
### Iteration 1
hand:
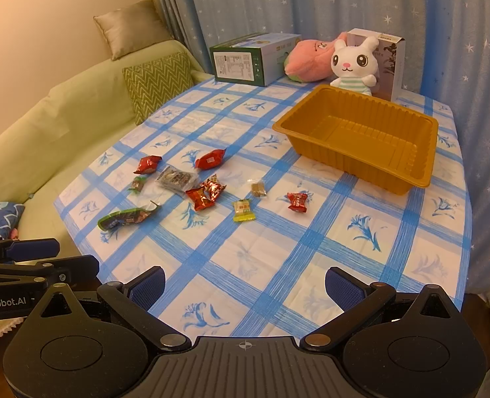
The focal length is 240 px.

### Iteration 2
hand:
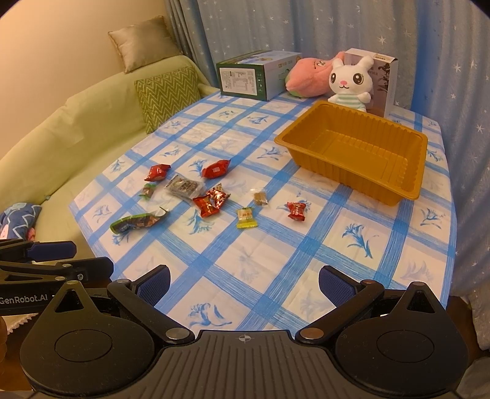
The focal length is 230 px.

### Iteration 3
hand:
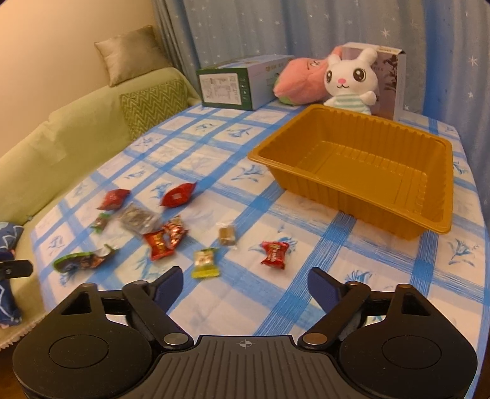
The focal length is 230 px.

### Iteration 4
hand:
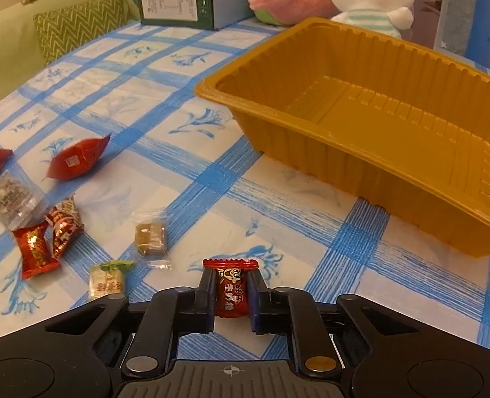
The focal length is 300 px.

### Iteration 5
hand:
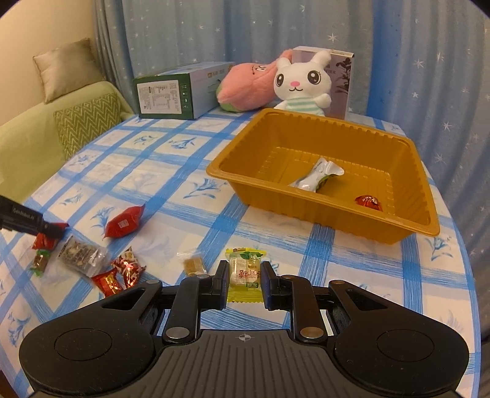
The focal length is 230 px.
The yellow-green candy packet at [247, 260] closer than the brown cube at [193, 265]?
yes
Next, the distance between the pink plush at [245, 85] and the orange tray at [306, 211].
0.389 meters
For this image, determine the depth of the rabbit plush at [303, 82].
0.380 meters
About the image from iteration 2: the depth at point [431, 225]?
0.304 meters
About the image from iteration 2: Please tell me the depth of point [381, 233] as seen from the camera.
0.319 meters
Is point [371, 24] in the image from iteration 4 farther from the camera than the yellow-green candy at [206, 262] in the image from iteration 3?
yes
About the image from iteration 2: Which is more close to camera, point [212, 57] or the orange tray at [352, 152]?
the orange tray at [352, 152]
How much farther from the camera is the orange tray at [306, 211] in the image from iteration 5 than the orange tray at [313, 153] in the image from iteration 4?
0.055 meters
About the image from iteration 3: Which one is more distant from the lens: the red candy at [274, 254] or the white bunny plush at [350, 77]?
the white bunny plush
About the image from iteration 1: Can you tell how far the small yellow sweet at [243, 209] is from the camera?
0.371 meters
